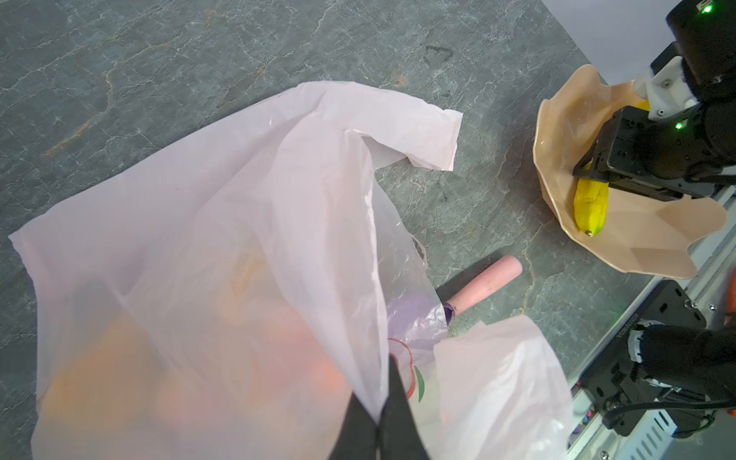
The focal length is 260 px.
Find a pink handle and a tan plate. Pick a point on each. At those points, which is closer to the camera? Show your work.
Pink handle: pixel (504, 270), depth ≈ 29.3 cm
Tan plate: pixel (648, 235), depth ≈ 32.9 cm
Depths: 29.3 < 32.9
Closer to the camera: pink handle
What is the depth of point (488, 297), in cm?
30.7
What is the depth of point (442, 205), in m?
0.322
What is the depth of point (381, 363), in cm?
8.6
